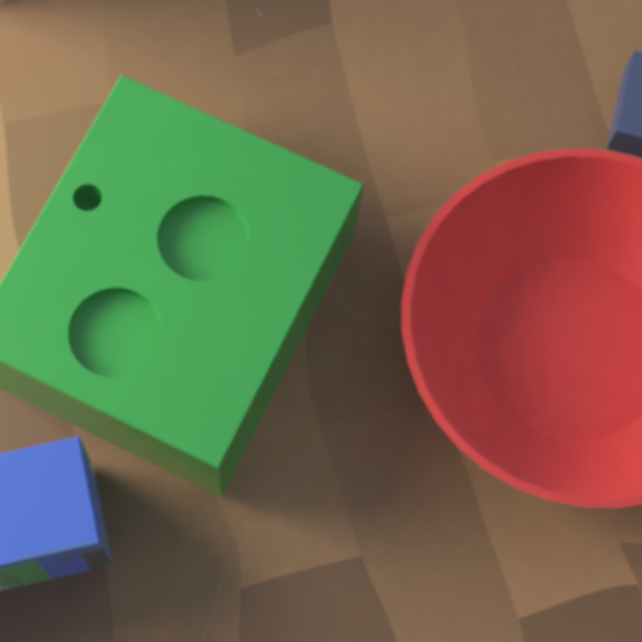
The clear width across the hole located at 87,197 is 10 mm.
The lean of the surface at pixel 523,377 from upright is 90 deg.
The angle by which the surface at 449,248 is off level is 56 deg.
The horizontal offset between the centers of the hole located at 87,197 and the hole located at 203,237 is 43 mm.
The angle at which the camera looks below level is 72 deg.
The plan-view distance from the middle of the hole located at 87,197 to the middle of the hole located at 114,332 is 51 mm.
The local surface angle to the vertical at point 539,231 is 50 deg.
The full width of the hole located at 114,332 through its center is 32 mm.
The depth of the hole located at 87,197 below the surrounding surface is 10 mm.
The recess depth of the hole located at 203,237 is 6 mm.
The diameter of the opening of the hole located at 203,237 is 32 mm.
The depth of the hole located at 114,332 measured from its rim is 5 mm.
